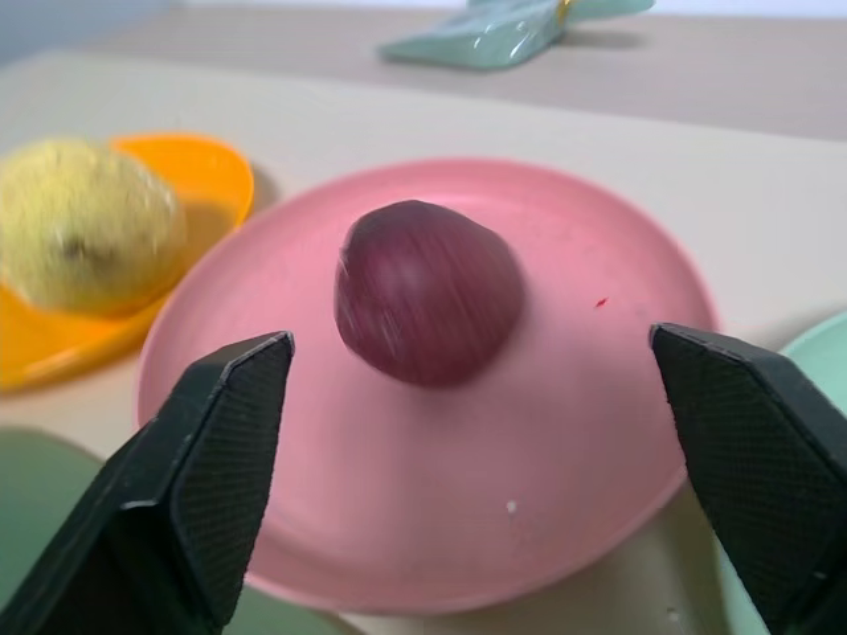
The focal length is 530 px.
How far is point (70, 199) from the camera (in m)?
0.198
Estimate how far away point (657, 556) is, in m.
0.132
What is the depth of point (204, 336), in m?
0.207
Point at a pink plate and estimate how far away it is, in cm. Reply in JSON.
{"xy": [421, 502], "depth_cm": 14.8}
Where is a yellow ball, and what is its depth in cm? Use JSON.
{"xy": [93, 225], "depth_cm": 19.8}
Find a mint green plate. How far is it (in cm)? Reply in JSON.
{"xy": [818, 351], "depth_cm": 15.7}
